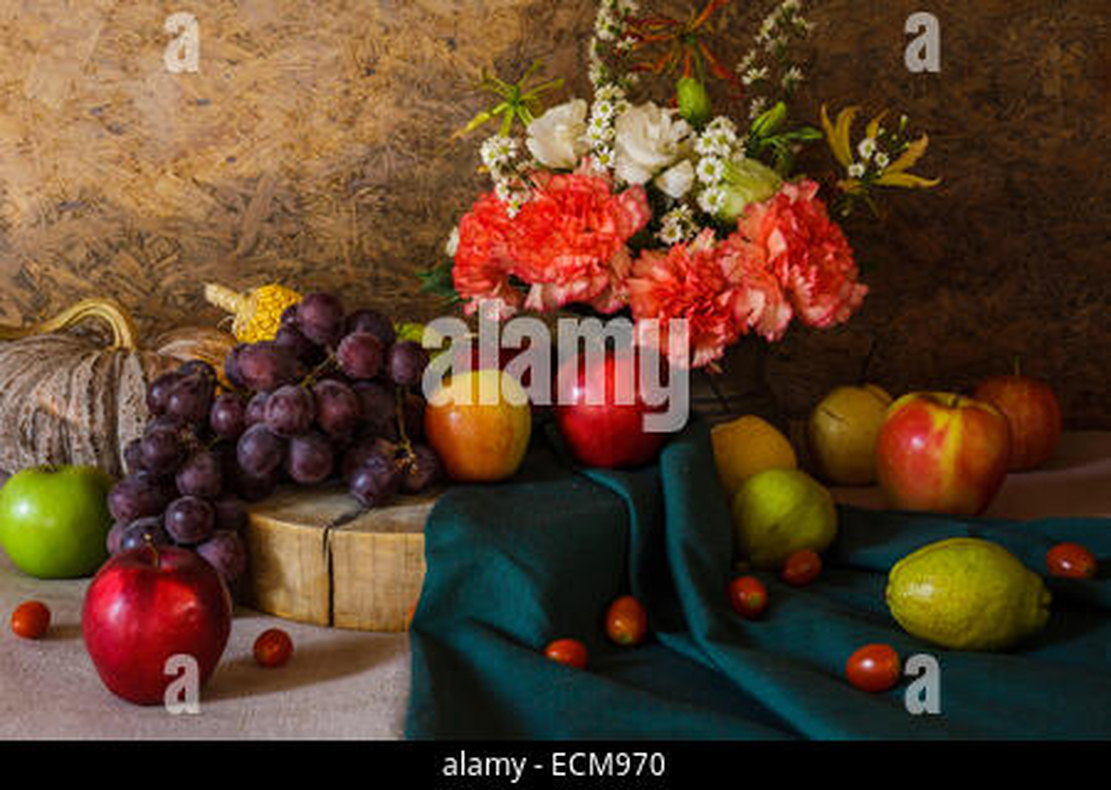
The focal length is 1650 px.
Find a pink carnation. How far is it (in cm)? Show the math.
Position in the image: (704, 295)
Edges: (628, 292), (788, 307)
Size in pixels = sqrt((788 - 628)**2 + (307 - 292)**2) = 161 px
Real size ~ 9.2 cm
Depth = focal length * real size / size in pixels = 1650 * 9.2 / 161 = 94.3 cm
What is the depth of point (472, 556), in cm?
82.9
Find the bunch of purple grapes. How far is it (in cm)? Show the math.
Position in the image: (275, 430)
Edges: (112, 512), (428, 356)
Size in pixels = sqrt((428 - 112)**2 + (512 - 356)**2) = 352 px
Real size ~ 18.6 cm
Depth = focal length * real size / size in pixels = 1650 * 18.6 / 352 = 87.2 cm
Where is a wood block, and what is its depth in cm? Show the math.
Position in the image: (337, 559)
Edges: (250, 554), (423, 564)
Size in pixels = sqrt((423 - 250)**2 + (564 - 554)**2) = 173 px
Real size ~ 9.0 cm
Depth = focal length * real size / size in pixels = 1650 * 9.0 / 173 = 85.8 cm
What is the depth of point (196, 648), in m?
0.77
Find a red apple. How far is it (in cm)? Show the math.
Position in the image: (154, 620)
Edges: (102, 680), (203, 561)
Size in pixels = sqrt((203 - 102)**2 + (680 - 561)**2) = 156 px
Real size ~ 7.2 cm
Depth = focal length * real size / size in pixels = 1650 * 7.2 / 156 = 76.2 cm
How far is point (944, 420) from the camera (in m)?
0.97
